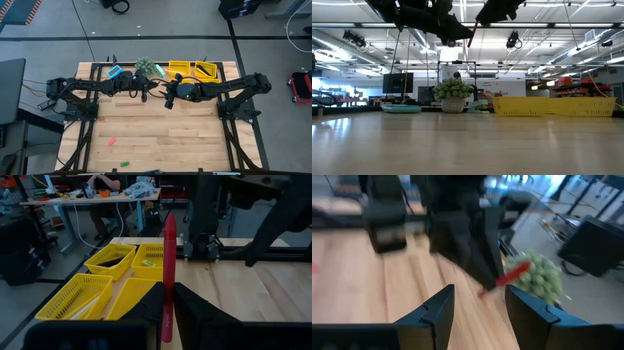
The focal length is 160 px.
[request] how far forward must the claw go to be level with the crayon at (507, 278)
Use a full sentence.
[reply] The approach-axis offset between the TCP and the crayon at (507, 278) is 2.0 cm.
